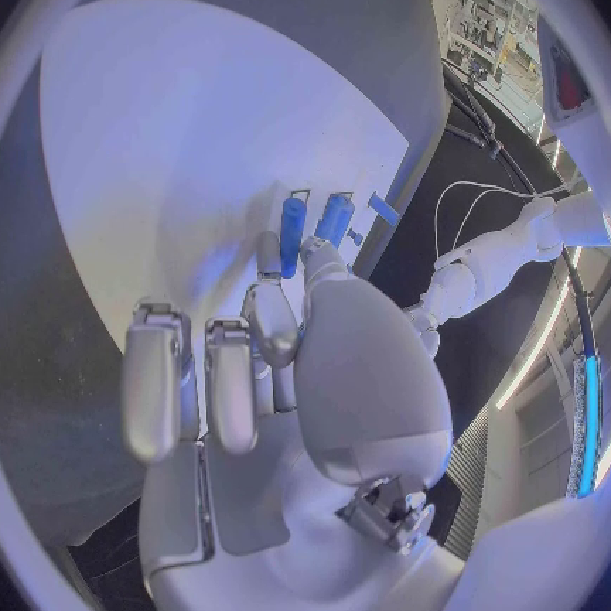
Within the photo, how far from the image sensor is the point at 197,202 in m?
0.078

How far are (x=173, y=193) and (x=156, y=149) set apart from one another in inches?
0.71

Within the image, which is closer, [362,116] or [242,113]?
[242,113]

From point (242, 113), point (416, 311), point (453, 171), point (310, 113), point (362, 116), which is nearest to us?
point (242, 113)

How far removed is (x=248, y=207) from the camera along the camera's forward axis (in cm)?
10.4

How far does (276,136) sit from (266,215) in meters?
0.043

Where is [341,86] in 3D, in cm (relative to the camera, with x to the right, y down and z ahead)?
(2.5, -11.8, 9.5)

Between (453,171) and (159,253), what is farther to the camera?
(453,171)

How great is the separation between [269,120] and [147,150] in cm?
6.0

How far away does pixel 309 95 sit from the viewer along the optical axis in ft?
0.277

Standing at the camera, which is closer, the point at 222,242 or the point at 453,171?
the point at 222,242

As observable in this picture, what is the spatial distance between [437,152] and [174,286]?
827 mm

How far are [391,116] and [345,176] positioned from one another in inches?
3.54

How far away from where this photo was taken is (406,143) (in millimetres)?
239

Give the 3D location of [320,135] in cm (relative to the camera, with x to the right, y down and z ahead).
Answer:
(1.0, -9.3, 11.1)

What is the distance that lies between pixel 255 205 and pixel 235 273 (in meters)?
0.043

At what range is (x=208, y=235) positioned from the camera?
0.094 metres

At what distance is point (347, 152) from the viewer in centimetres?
14.3

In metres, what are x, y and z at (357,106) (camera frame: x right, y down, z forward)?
(0.042, -0.126, 0.117)

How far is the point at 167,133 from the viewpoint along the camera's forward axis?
0.049m

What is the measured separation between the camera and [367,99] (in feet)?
0.392

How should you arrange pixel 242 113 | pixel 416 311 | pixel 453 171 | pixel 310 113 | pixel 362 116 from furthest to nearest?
pixel 453 171, pixel 416 311, pixel 362 116, pixel 310 113, pixel 242 113

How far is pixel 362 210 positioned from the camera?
0.808 feet
